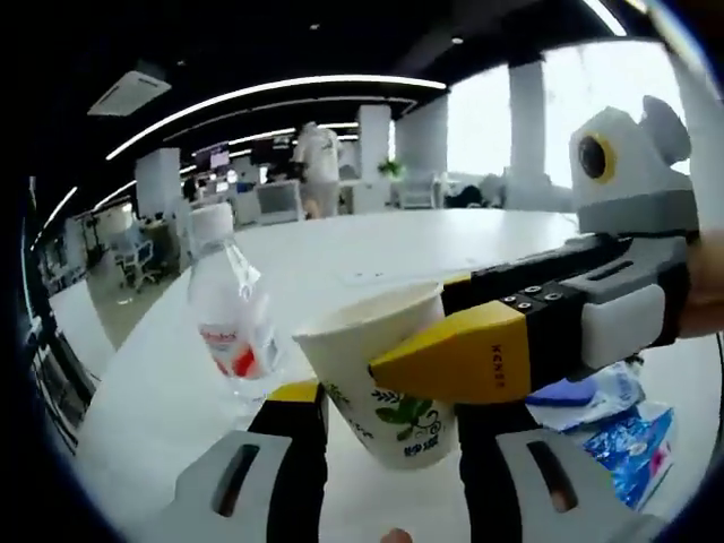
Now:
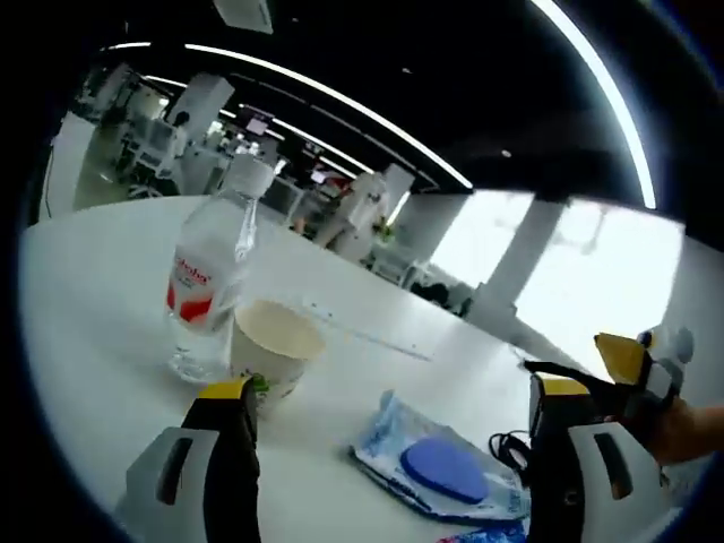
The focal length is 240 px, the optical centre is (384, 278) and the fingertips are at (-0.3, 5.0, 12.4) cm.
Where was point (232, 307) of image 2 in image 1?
[272, 339]
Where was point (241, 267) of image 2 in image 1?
[256, 302]
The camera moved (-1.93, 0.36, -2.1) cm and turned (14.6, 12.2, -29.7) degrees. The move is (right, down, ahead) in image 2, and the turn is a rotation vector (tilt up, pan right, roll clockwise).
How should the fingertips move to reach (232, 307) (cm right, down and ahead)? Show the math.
Same point in image 1: (272, 339)
Lens distortion: too large to triangulate
Depth by eye ≈ 14.5 cm
Right of the camera ≈ -10.9 cm
Down from the camera ≈ 2.1 cm
From the fingertips = (right, down, depth) - fingertips = (-10.9, 2.1, 14.5) - (-0.3, 5.0, 12.4) = (-10.6, -2.9, 2.1) cm
Is that point where the fingertips would close? no
